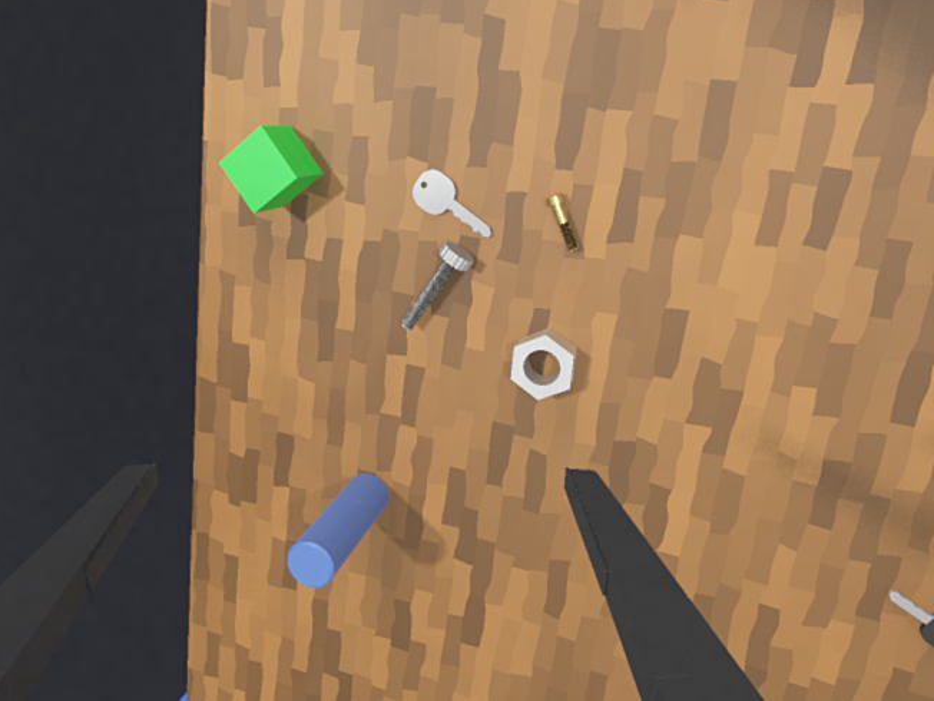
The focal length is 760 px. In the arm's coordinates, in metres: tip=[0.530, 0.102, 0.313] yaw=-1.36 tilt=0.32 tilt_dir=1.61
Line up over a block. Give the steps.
Block: at (271, 168)
Going straight down, the gripper lands at: (554, 255)
Error right in the picture ≈ -0.151 m
Error up in the picture ≈ 0.044 m
Picture right, in the arm's axes = (cos(yaw), sin(yaw)) = (cos(-1.36), sin(-1.36)) = (0.209, -0.978)
Picture up, in the arm's axes = (-sin(yaw), cos(yaw)) = (0.978, 0.209)
Move = error right × picture right + error up × picture up = -0.151 × (0.209, -0.978) + 0.044 × (0.978, 0.209) = (0.011, 0.157) m
Target = tip + move = (0.530, 0.102) + (0.011, 0.157) = (0.541, 0.259) m
Length of the move = √(0.011² + 0.157²) = 0.157 m
Lined up already (within 0.02 m)? 0.157 ≥ 0.02, so no
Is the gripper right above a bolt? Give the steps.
Bolt: at (562, 220)
Going straight down, the gripper lands at: (554, 255)
Error right in the picture ≈ 0.004 m
Error up in the picture ≈ 0.021 m
Picture right, in the arm's axes = (cos(yaw), sin(yaw)) = (cos(-1.36), sin(-1.36)) = (0.209, -0.978)
Picture up, in the arm's axes = (-sin(yaw), cos(yaw)) = (0.978, 0.209)
Move = error right × picture right + error up × picture up = 0.004 × (0.209, -0.978) + 0.021 × (0.978, 0.209) = (0.021, 0.000) m
Target = tip + move = (0.530, 0.102) + (0.021, 0.000) = (0.551, 0.102) m
Length of the move = √(0.021² + 0.000²) = 0.021 m
Lined up (within 0.02 m)? 0.021 ≥ 0.02, so no
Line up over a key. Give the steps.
Key: at (444, 199)
Going straight down, the gripper lands at: (554, 255)
Error right in the picture ≈ -0.062 m
Error up in the picture ≈ 0.027 m
Picture right, in the arm's axes = (cos(yaw), sin(yaw)) = (cos(-1.36), sin(-1.36)) = (0.209, -0.978)
Picture up, in the arm's axes = (-sin(yaw), cos(yaw)) = (0.978, 0.209)
Move = error right × picture right + error up × picture up = -0.062 × (0.209, -0.978) + 0.027 × (0.978, 0.209) = (0.013, 0.066) m
Target = tip + move = (0.530, 0.102) + (0.013, 0.066) = (0.543, 0.168) m
Length of the move = √(0.013² + 0.066²) = 0.067 m
Lined up already (within 0.02 m)? 0.067 ≥ 0.02, so no
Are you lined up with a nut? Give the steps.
Nut: at (530, 376)
Going straight down, the gripper lands at: (554, 255)
Error right in the picture ≈ -0.007 m
Error up in the picture ≈ -0.066 m
Picture right, in the arm's axes = (cos(yaw), sin(yaw)) = (cos(-1.36), sin(-1.36)) = (0.209, -0.978)
Picture up, in the arm's axes = (-sin(yaw), cos(yaw)) = (0.978, 0.209)
Move = error right × picture right + error up × picture up = -0.007 × (0.209, -0.978) + (-0.066) × (0.978, 0.209) = (-0.066, -0.007) m
Target = tip + move = (0.530, 0.102) + (-0.066, -0.007) = (0.464, 0.095) m
Length of the move = √((-0.066)² + (-0.007)²) = 0.066 m
Lined up (within 0.02 m)? 0.066 ≥ 0.02, so no
